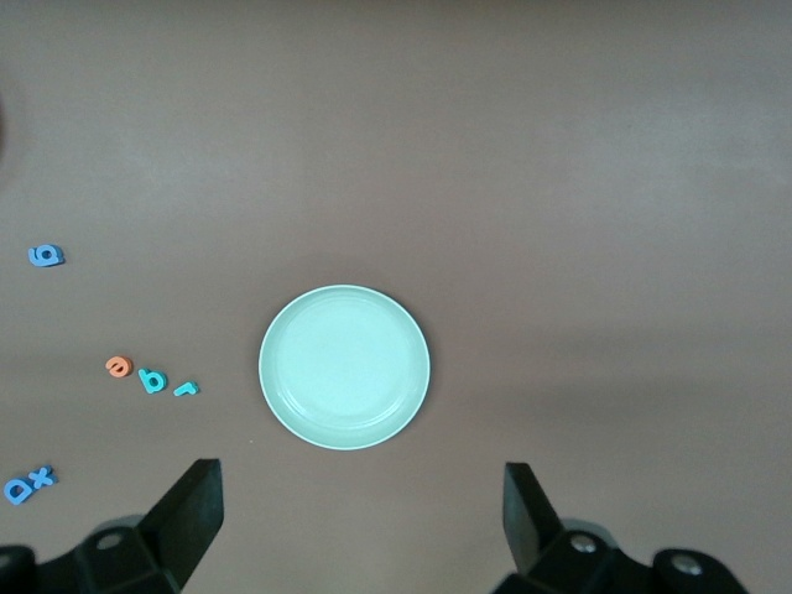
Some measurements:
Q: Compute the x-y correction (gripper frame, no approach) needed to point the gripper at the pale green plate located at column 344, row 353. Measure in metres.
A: Left by 0.050 metres, down by 0.052 metres
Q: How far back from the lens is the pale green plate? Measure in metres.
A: Roughly 0.572 metres
